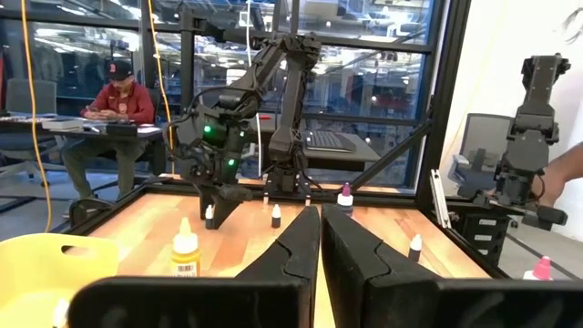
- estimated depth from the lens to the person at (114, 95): 2.57m
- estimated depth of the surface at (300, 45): 0.67m
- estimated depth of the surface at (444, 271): 0.50m
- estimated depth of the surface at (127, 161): 2.30m
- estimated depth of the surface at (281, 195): 0.76m
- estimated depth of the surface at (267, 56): 0.62m
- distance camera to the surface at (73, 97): 3.35m
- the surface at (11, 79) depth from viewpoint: 2.93m
